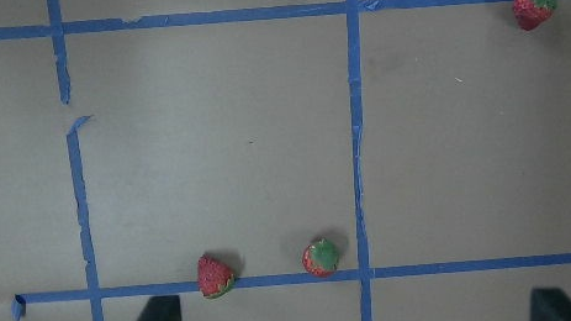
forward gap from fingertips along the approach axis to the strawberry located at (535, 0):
12 in
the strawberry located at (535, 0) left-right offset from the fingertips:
Right 6 in
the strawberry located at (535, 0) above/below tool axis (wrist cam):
Up 4 in
